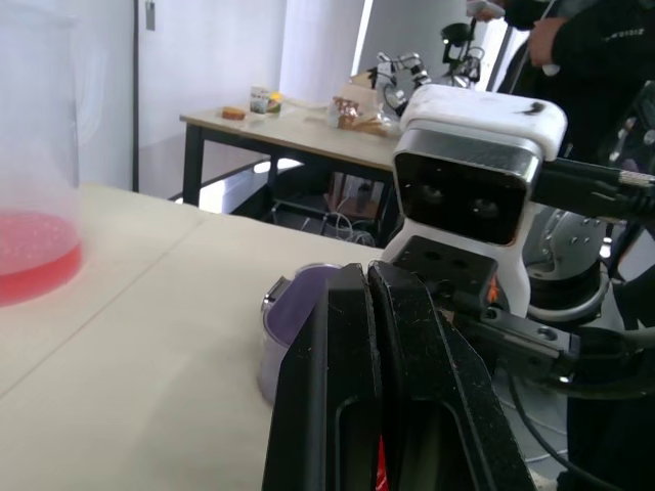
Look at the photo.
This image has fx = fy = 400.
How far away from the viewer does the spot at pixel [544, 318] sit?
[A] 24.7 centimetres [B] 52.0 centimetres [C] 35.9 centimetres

[A] 24.7 centimetres

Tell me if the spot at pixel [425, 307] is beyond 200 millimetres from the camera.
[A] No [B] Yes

[A] No

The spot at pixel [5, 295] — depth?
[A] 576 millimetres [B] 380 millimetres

[B] 380 millimetres

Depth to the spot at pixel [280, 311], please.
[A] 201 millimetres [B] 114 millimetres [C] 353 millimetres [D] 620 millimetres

[C] 353 millimetres

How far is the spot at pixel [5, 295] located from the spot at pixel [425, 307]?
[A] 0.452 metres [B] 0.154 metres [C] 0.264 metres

[A] 0.452 metres

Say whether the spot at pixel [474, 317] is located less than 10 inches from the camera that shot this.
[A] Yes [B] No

[A] Yes

